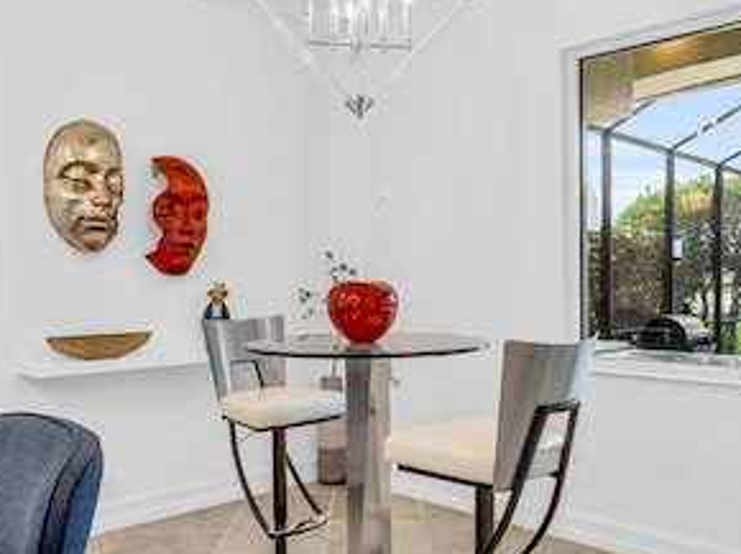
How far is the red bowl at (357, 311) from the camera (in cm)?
225.8
